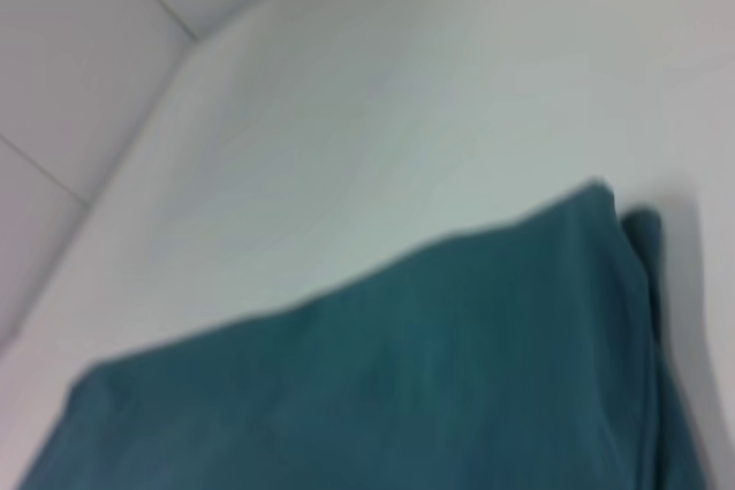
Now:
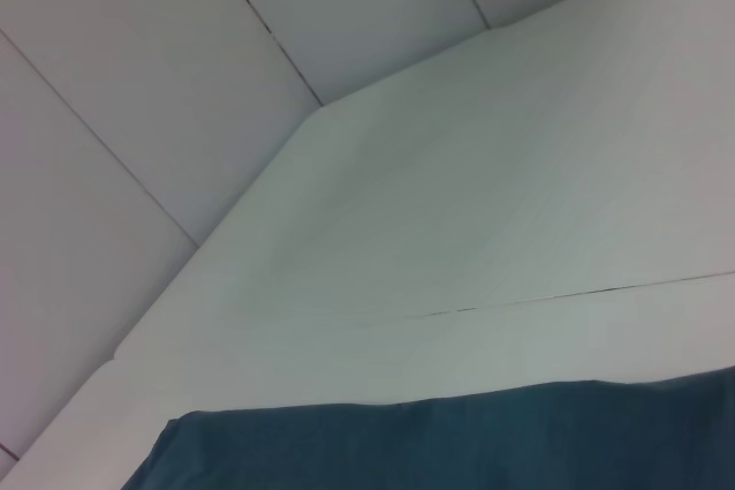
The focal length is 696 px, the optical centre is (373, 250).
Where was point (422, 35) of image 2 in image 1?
out of view
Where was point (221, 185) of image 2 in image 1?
[103, 142]
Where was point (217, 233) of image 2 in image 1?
[107, 191]
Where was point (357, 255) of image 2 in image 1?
[242, 179]
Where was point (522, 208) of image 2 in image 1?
[388, 100]
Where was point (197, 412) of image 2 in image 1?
[101, 360]
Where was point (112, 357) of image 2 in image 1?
[18, 333]
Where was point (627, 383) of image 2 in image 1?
[485, 230]
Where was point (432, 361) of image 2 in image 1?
[317, 257]
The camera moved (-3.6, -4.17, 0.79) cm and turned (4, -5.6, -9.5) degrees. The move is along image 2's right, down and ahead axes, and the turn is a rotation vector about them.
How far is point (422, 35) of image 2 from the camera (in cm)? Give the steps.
Same point in image 1: out of view, so can't triangulate
Estimated depth ~ 104.5 cm
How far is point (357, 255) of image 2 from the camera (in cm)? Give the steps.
Same point in image 1: (242, 179)
Lens distortion: small
Without the rotation = (242, 179) rotated by (-4, 5.6, 9.5) degrees = (321, 214)
Disparity in y = 214 - 255 = -41 px
Pixels from centre = 214 - 250 = -36 px
Depth = (focal length * move down - pixels from centre * move ahead) / disparity = (696 * (-4.17) - (-36) * 0.79) / (-41) = (-2902.32 - (-28.44)) / (-41) = -2873.88 / (-41) = 70.1 cm
